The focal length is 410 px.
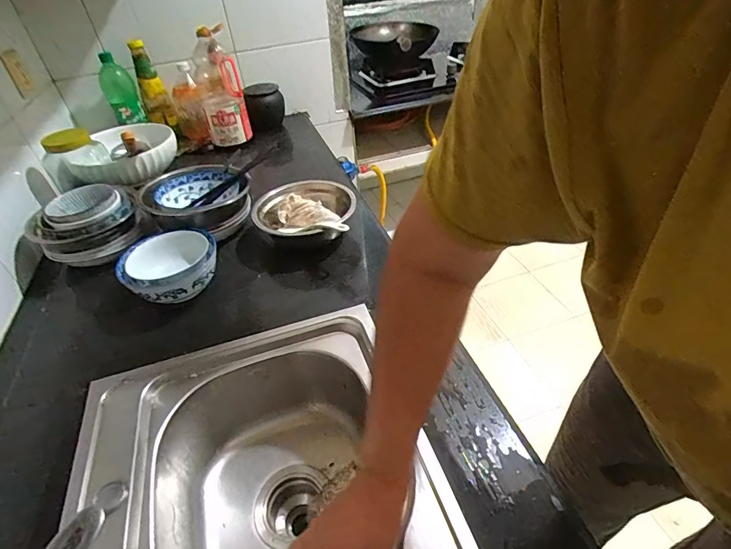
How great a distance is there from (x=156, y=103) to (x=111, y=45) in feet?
0.851

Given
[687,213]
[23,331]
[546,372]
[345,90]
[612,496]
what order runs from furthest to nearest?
[546,372] → [345,90] → [23,331] → [612,496] → [687,213]

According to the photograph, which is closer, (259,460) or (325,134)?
(259,460)

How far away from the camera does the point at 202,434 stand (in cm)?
60.2

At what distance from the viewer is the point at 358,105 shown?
182.2 cm

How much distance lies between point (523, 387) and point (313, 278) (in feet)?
3.888

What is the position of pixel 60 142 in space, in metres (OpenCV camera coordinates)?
(-0.610, -0.263, 0.828)

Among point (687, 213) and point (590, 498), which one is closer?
point (687, 213)

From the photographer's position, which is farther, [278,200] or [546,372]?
[546,372]

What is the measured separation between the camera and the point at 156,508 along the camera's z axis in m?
0.492

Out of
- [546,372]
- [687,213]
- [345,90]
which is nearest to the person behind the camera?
[687,213]

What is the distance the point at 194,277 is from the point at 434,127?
4.158 ft

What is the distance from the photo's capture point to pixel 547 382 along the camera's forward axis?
1594 mm

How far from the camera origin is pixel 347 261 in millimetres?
731

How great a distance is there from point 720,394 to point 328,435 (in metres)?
0.540

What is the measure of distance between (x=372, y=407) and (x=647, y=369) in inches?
9.56

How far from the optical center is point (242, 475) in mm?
611

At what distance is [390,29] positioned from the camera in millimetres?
1585

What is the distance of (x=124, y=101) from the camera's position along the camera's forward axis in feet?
3.745

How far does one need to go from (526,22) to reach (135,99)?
1273mm

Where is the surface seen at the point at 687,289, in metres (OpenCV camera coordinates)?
(0.151, 0.007, 0.194)

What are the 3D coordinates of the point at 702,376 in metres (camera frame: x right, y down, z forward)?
(0.166, 0.050, 0.204)

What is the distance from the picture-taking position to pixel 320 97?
1356mm
